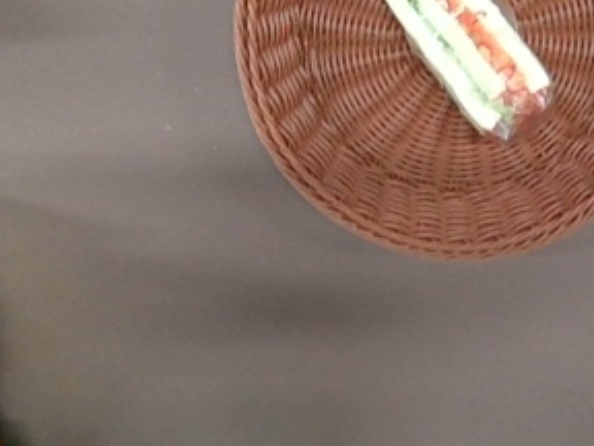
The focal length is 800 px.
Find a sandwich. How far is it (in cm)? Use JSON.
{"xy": [460, 34], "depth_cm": 46.9}
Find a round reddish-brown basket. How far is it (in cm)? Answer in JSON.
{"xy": [339, 162], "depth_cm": 57.0}
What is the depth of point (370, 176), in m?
0.579
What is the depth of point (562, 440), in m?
0.677
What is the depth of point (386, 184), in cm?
58.1
